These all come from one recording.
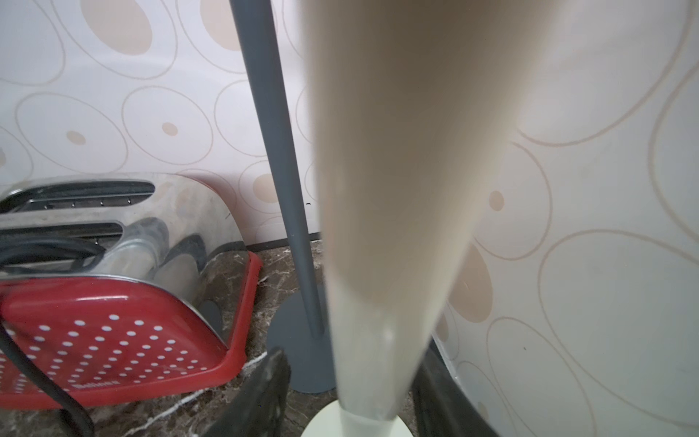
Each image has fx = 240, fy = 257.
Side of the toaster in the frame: left.
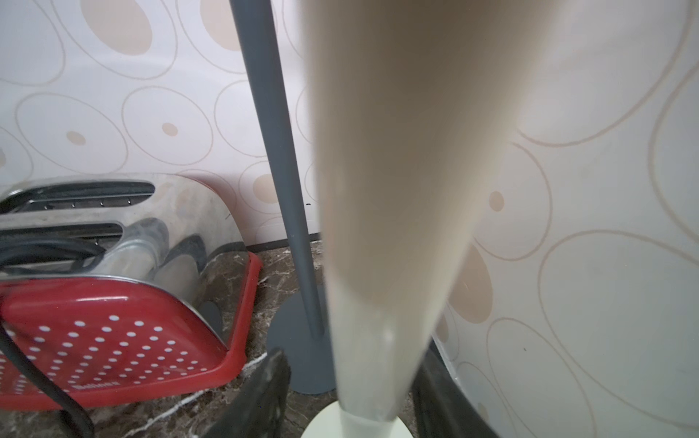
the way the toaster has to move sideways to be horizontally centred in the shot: right.
